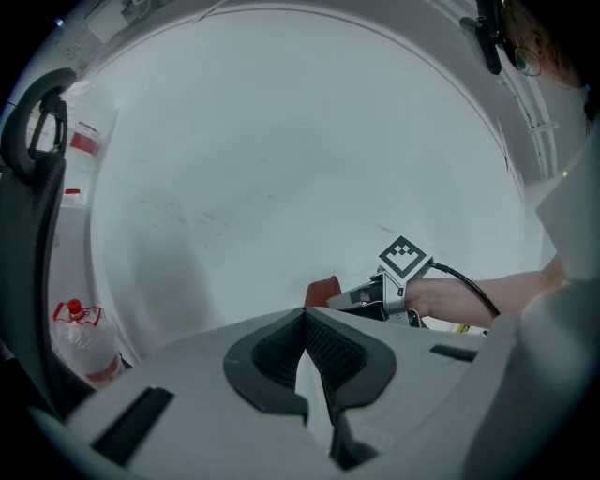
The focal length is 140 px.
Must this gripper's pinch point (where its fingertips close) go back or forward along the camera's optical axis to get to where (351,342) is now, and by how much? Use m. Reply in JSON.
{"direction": "back", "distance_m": 0.048}

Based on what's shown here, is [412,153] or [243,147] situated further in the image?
[412,153]

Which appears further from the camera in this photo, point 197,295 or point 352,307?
point 197,295

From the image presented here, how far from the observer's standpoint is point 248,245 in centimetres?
30.9

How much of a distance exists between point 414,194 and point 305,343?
444mm

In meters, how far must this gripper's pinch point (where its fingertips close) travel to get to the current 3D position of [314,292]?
0.176

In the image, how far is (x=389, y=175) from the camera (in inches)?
12.44

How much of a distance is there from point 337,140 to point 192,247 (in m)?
0.439

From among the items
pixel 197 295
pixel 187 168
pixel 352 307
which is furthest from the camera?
pixel 197 295

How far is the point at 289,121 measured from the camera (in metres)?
0.287

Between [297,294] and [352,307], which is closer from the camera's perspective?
[352,307]

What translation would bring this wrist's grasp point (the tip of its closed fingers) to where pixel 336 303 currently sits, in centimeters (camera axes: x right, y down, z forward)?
(5.5, 6.0, 12.3)

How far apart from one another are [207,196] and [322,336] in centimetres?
35.3

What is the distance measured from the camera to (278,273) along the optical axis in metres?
0.319

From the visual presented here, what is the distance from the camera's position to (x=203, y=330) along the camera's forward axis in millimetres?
320

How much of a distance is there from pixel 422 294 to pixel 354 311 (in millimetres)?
116

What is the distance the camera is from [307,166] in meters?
0.302

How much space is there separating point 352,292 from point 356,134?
1.212 feet

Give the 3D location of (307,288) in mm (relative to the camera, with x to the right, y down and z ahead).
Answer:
(16, 117, 328)

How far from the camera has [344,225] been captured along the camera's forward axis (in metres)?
0.320

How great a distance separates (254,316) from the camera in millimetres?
325

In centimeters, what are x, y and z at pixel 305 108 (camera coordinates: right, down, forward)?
(1.2, -33.5, 28.6)

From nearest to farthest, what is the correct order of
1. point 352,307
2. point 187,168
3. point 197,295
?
point 352,307 → point 187,168 → point 197,295

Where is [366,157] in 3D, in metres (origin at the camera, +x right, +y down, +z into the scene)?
(0.165, -0.206, 0.308)

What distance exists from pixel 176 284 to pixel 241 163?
1.176 feet

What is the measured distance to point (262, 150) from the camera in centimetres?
29.1

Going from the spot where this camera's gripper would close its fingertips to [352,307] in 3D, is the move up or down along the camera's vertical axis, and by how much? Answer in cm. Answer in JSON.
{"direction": "down", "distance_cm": 5.7}
